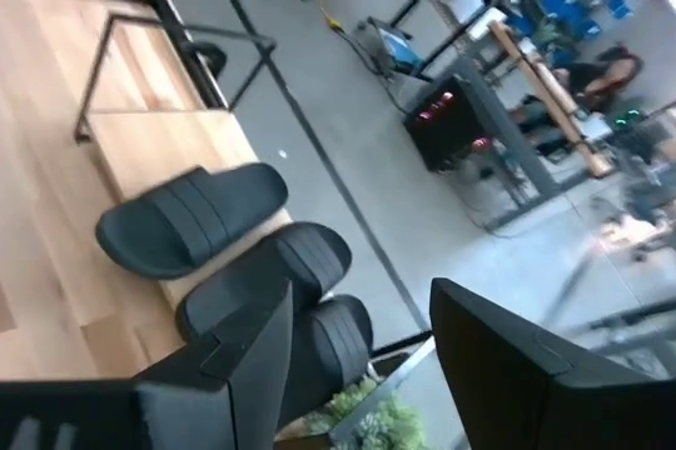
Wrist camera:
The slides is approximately 9.1 cm in width.
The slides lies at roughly 40.2 cm from the camera.
